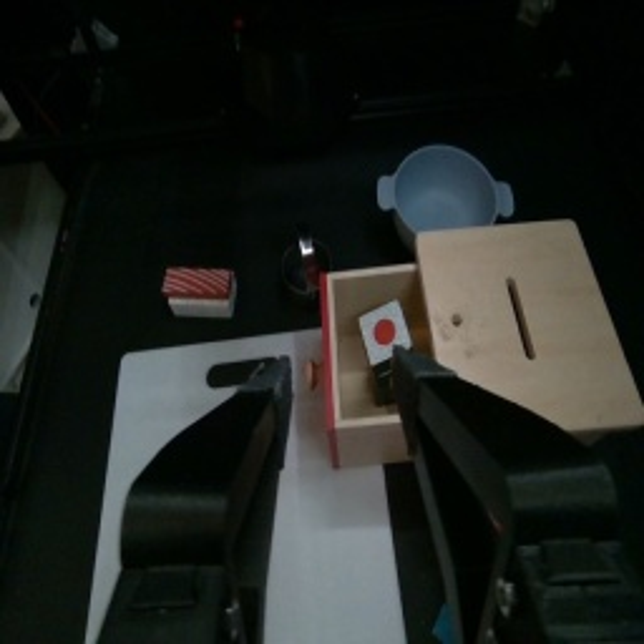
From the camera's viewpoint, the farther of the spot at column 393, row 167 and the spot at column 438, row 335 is the spot at column 393, row 167.
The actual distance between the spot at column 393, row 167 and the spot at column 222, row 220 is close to 25.2 centimeters.
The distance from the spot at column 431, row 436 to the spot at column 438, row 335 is 22.3 centimeters.
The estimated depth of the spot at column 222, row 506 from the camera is 7.0 centimeters.
